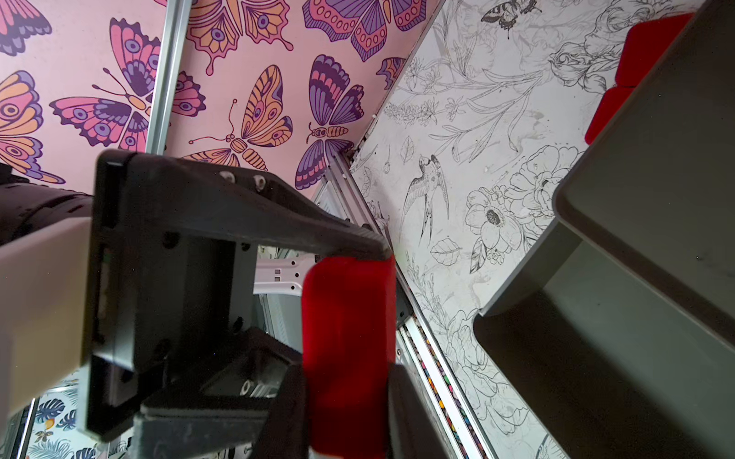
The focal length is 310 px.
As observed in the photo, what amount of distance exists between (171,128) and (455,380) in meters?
0.65

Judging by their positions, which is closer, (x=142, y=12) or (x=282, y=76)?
(x=142, y=12)

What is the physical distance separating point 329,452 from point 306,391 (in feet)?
0.06

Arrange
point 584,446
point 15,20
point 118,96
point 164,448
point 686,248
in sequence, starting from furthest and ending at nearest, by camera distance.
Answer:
point 118,96 > point 15,20 > point 584,446 > point 686,248 > point 164,448

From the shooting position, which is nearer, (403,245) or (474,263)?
(474,263)

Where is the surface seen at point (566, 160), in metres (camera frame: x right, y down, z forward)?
(0.234, -0.077, 0.374)

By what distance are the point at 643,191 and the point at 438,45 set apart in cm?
48.0

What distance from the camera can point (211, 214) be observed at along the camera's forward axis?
9.0 cm

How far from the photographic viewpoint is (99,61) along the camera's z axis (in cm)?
45.5

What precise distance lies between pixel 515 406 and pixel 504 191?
0.833 feet

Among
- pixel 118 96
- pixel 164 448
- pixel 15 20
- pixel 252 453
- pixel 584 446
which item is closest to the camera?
pixel 252 453

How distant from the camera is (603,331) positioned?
218 millimetres

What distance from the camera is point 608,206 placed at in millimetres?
167

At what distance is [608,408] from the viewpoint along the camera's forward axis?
214 millimetres

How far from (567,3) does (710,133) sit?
1.120 ft

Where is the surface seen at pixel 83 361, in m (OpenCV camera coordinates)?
(-0.095, 0.041, 0.101)

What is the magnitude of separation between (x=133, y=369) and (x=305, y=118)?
0.64 meters

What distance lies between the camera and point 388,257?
93 millimetres

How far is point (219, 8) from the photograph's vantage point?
1.537 feet

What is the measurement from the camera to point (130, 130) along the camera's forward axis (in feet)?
1.79

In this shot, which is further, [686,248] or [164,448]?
[686,248]

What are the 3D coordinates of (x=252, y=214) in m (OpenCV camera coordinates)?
(-0.034, -0.004, 0.090)

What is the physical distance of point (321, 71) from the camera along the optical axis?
0.61 meters
